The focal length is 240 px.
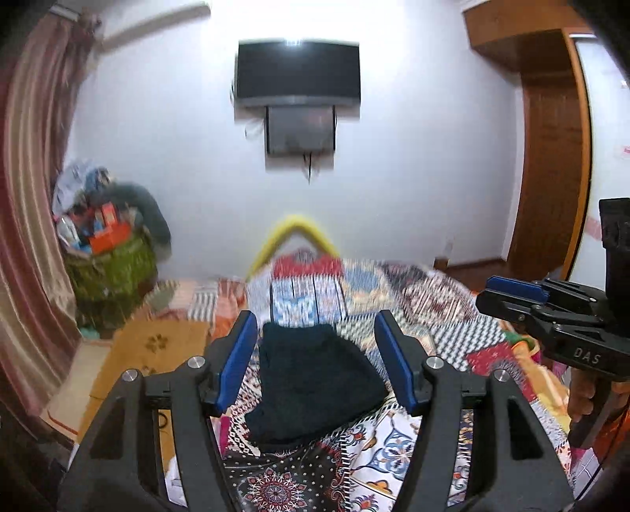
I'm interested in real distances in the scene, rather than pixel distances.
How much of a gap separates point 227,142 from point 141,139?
0.61m

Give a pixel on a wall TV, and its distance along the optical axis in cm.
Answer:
(297, 75), 111.9 cm

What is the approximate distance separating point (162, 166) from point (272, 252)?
0.94 meters

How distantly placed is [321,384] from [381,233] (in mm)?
1397

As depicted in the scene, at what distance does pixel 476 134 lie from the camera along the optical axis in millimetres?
1482

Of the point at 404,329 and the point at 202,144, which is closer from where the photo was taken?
the point at 404,329

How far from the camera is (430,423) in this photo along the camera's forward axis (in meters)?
0.05

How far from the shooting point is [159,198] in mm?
1295

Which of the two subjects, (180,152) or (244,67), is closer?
(244,67)

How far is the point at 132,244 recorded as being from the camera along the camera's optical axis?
1120 mm

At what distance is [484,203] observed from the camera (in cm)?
175.5

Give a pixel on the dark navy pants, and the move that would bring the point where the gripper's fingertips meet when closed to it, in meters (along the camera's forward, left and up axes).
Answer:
(313, 384), offset (0.302, 0.004, -0.225)

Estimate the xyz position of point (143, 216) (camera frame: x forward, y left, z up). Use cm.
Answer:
(116.8, 103.1, 22.7)

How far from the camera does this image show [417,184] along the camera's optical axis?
5.178ft

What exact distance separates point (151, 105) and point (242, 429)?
1.72m

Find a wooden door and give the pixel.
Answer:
(551, 177)

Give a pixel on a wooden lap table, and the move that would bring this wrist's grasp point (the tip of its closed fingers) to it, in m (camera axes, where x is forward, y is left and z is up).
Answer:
[158, 351], offset (0.421, 0.458, -0.247)

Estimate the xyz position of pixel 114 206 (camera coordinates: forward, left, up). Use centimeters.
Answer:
(97.8, 111.9, 26.1)

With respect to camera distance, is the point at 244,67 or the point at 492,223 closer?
the point at 244,67

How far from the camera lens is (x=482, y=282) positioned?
1.78 m

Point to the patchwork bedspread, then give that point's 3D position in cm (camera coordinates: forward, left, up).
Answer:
(445,315), at (61.5, -37.7, -17.9)

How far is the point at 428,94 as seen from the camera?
4.310 feet
